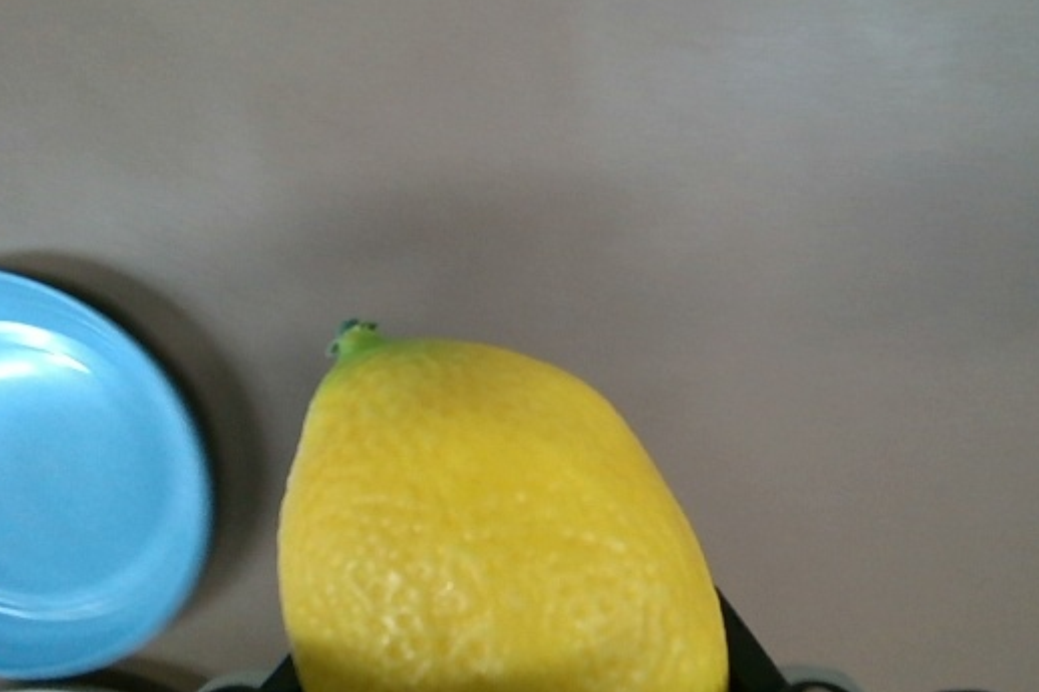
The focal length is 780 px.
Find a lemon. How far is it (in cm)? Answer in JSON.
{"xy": [500, 610], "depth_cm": 9.9}
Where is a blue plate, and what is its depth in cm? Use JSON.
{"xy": [77, 496], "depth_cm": 36.2}
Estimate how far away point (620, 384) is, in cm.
35.6
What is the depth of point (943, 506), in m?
0.367
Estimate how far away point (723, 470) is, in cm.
36.5
